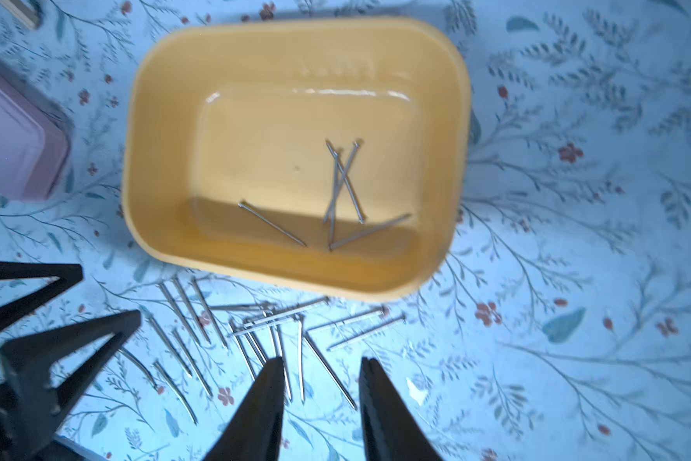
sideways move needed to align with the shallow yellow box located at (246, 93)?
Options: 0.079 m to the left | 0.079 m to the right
0.079 m to the left
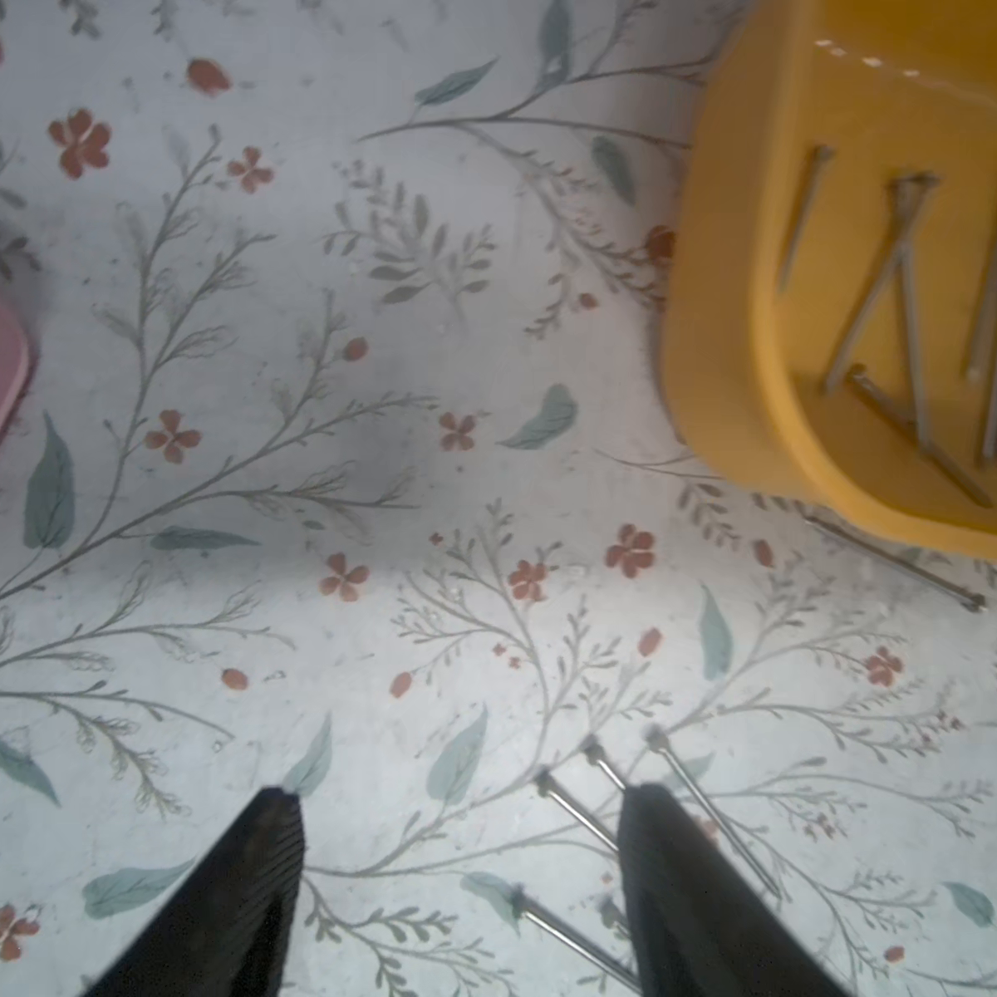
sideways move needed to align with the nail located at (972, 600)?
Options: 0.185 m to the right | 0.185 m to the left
0.185 m to the right
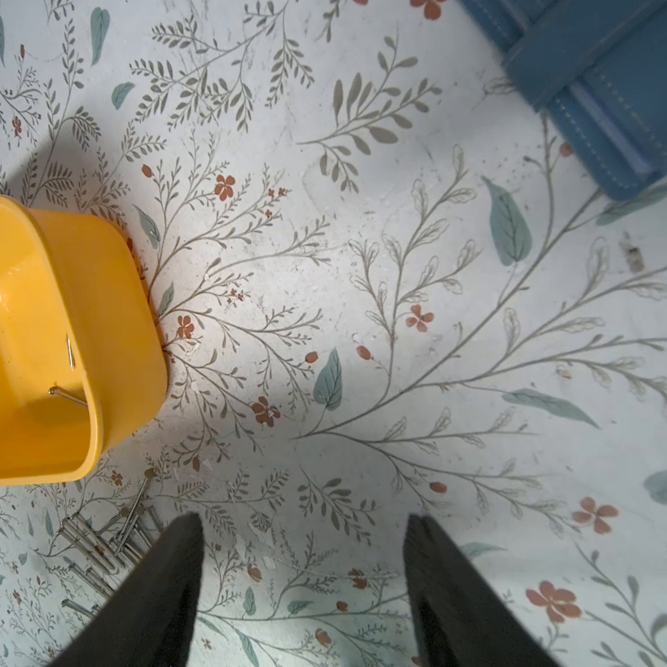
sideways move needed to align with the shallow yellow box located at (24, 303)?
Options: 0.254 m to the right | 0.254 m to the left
0.254 m to the left
